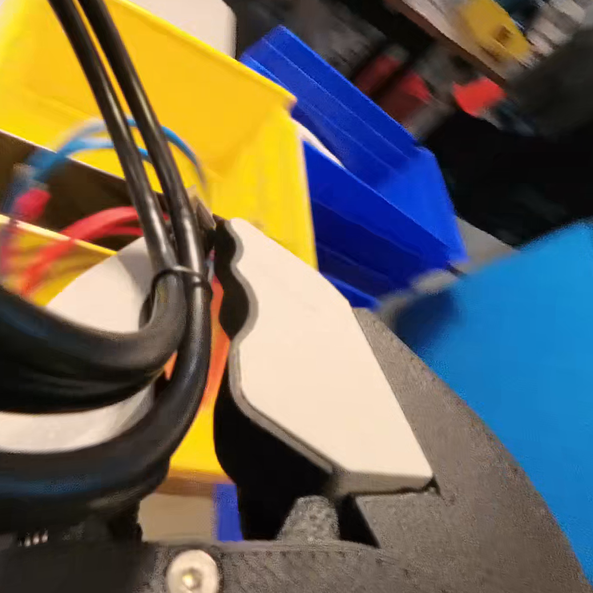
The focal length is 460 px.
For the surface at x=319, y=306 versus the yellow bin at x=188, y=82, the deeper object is the yellow bin at x=188, y=82.
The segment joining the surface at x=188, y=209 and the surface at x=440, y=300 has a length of 0.607m.
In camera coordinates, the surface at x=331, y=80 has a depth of 0.589m.
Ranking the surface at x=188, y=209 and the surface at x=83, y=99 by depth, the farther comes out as the surface at x=83, y=99.
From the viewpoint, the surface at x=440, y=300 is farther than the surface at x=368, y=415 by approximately 0.598m.
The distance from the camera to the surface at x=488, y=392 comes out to 0.546m.
